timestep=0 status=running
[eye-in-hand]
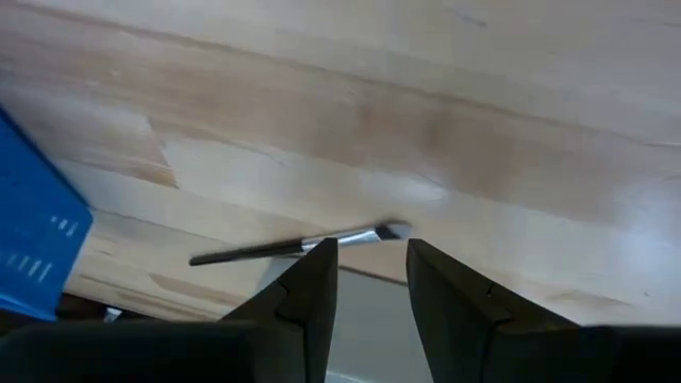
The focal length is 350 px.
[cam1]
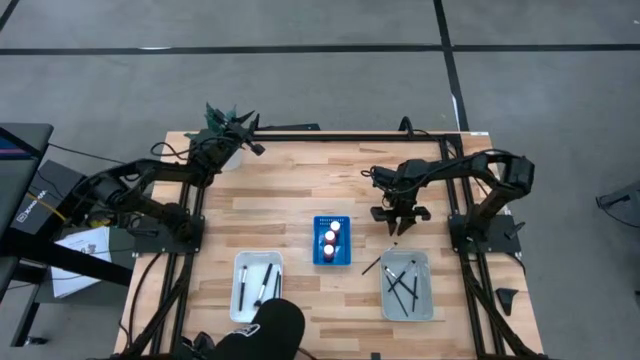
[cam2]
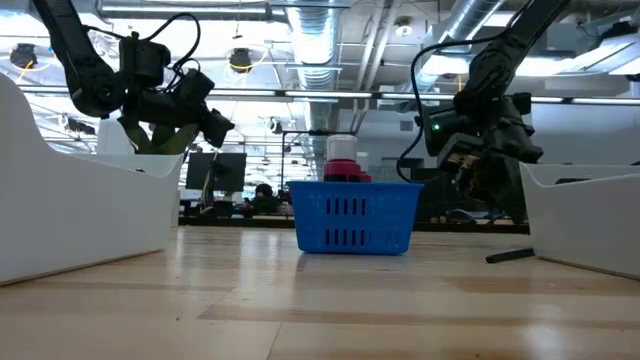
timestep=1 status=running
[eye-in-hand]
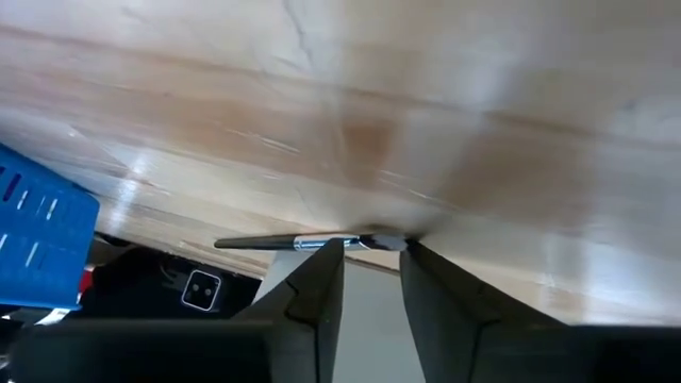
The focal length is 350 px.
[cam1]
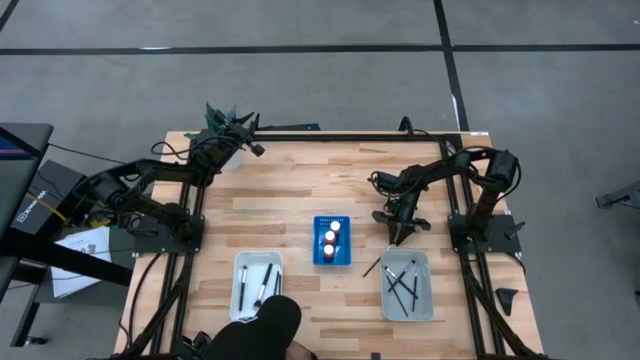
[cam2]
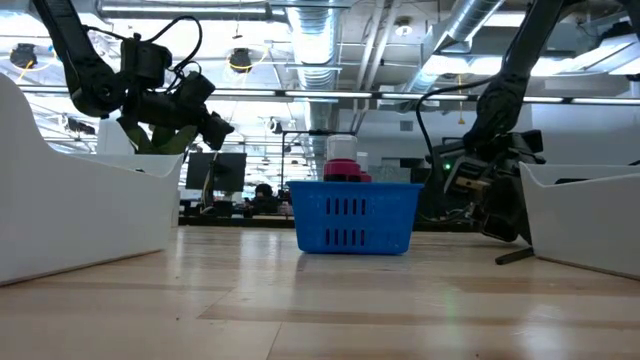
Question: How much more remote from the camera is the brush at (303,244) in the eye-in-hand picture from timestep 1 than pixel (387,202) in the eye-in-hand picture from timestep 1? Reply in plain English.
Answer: 6.0 centimeters more distance.

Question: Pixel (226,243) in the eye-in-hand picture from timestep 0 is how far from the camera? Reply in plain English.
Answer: 19.6 centimeters from the camera.

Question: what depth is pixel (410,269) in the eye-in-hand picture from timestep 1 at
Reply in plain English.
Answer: 9.3 centimeters.

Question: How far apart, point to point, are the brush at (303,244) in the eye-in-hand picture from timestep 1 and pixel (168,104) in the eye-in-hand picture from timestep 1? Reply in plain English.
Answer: It comes to 8.7 centimeters.

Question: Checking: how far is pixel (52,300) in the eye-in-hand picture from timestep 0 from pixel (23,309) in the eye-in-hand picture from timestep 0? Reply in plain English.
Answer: Looks like 1.2 centimeters.

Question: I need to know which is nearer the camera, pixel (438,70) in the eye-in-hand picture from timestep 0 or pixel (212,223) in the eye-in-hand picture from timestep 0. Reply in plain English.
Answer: Pixel (438,70) in the eye-in-hand picture from timestep 0 is the nearer one.

